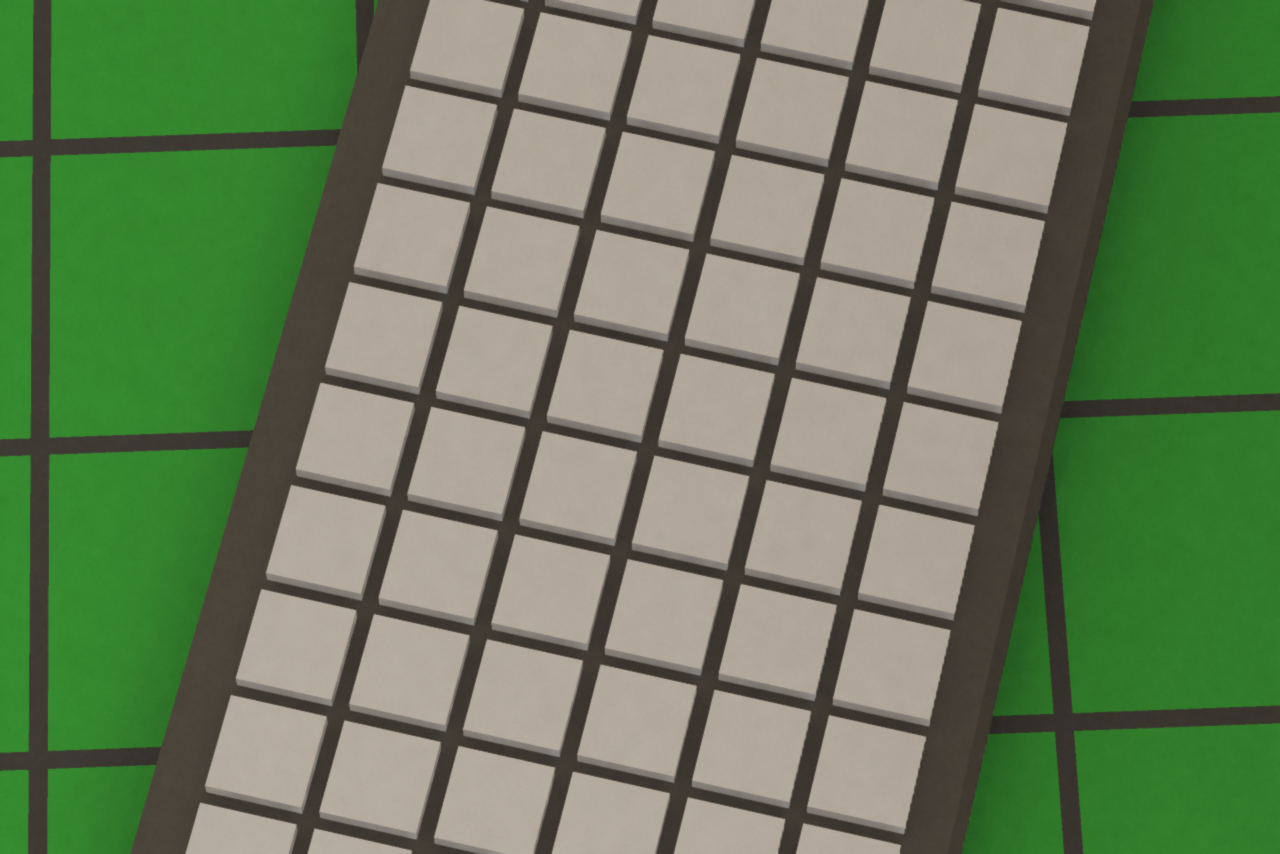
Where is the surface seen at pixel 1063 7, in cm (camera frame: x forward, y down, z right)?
(92.9, -7.2, 7.3)

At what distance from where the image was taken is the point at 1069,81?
0.922 m

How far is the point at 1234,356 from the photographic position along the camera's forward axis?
0.920 meters

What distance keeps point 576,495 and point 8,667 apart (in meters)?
0.099

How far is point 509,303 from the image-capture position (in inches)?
35.71

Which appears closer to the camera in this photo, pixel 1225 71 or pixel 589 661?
pixel 589 661

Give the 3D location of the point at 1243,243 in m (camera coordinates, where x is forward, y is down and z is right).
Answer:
(0.929, -0.031, 0.103)

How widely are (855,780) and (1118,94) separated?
134 mm

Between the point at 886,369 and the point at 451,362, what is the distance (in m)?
0.072

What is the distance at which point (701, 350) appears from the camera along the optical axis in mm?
905

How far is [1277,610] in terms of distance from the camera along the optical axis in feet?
2.958

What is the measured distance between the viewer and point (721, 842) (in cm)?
86.7

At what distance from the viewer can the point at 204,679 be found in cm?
88.2

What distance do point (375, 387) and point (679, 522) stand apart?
0.186ft

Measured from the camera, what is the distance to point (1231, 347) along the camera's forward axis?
36.26 inches

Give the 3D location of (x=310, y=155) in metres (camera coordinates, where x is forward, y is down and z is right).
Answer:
(0.936, -0.047, -0.057)

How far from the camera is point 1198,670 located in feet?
2.944

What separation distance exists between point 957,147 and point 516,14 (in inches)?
3.11

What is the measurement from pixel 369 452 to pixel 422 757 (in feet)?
0.179
